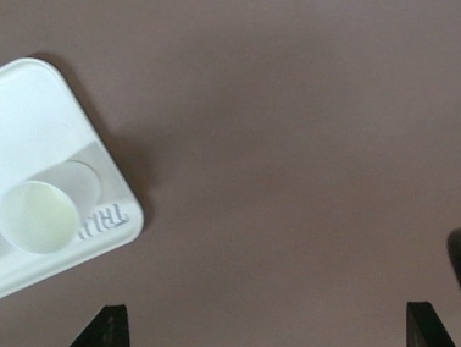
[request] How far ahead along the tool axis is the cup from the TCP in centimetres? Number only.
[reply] 27.5
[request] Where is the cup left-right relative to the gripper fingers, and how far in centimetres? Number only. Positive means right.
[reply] -23.1
